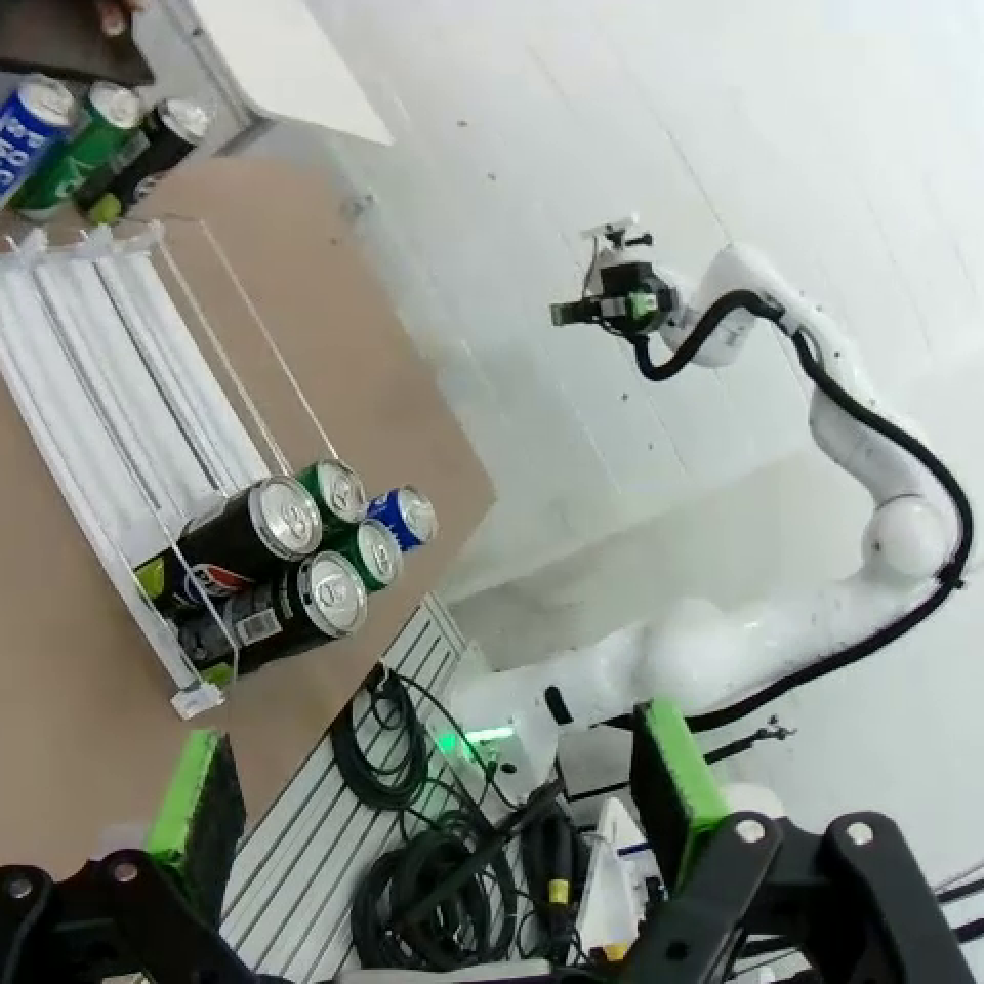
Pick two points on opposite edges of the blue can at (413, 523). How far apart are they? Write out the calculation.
Actual size ≈ 5.1 cm
Edges: (384, 494), (429, 539)
Size in the image = sqrt((429 - 384)^2 + (539 - 494)^2) = 64 px
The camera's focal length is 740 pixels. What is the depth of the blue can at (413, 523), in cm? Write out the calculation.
Depth = focal length * actual size / size in the image = 740 * 5.1 / 64 = 59.0 cm
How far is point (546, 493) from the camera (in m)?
2.131
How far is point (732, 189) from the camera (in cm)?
172.7
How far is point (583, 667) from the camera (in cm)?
96.6
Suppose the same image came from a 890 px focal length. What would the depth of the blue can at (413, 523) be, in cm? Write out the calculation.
Depth = focal length * actual size / size in the image = 890 * 5.1 / 64 = 70.9 cm
